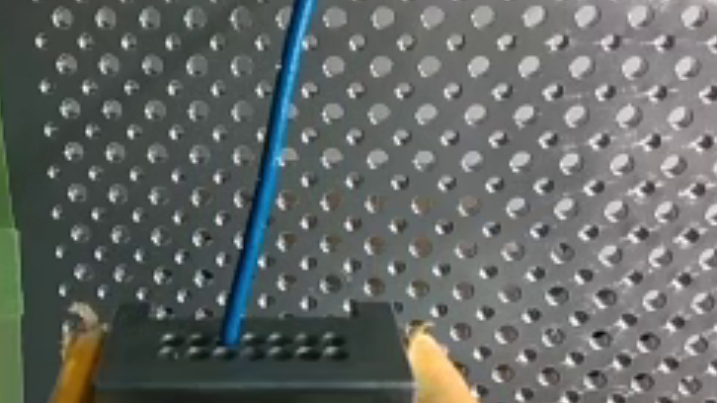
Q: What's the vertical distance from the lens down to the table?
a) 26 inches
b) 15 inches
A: b
